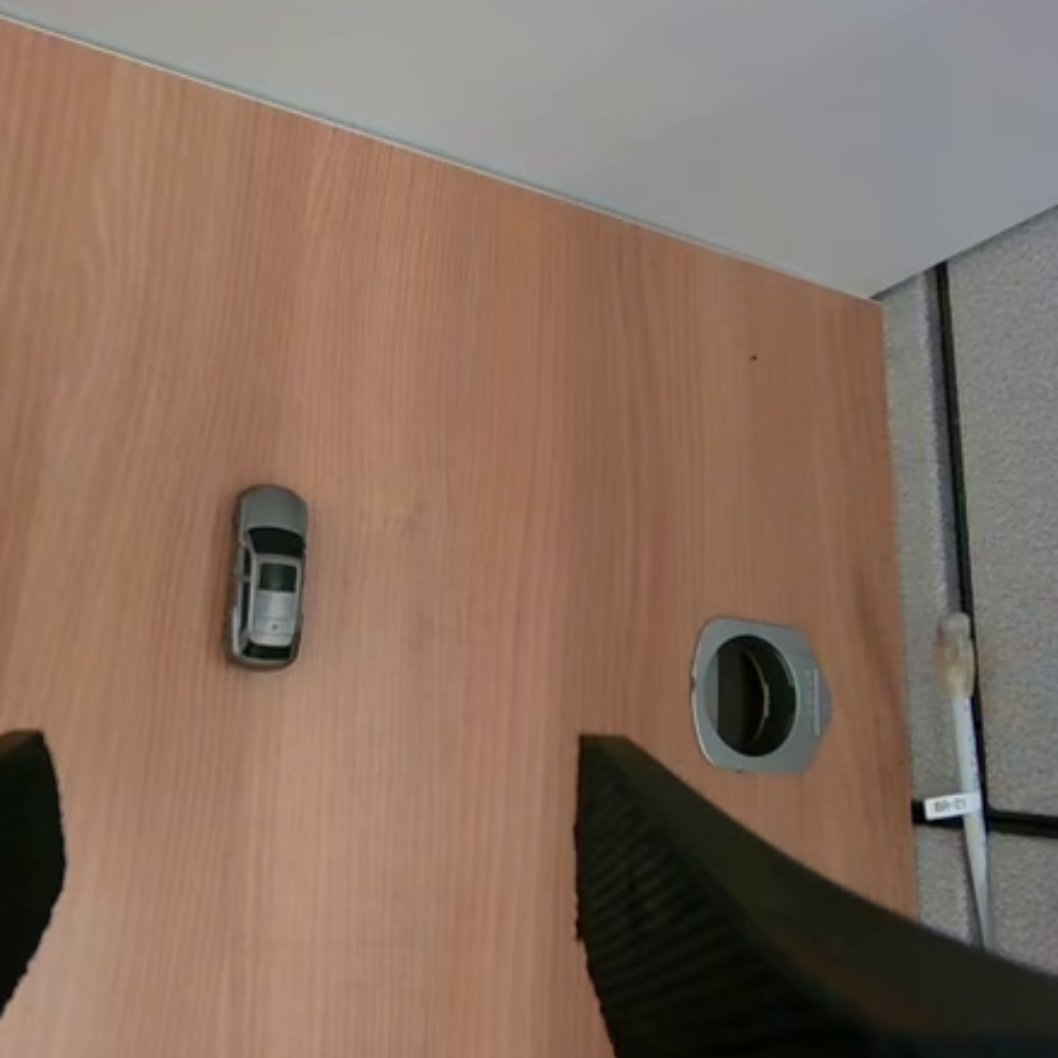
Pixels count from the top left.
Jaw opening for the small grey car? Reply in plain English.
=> The width of the small grey car is 0.024 meters.
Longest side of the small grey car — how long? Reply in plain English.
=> In the real world, the longest dimension of the small grey car is about 0.066 meters.
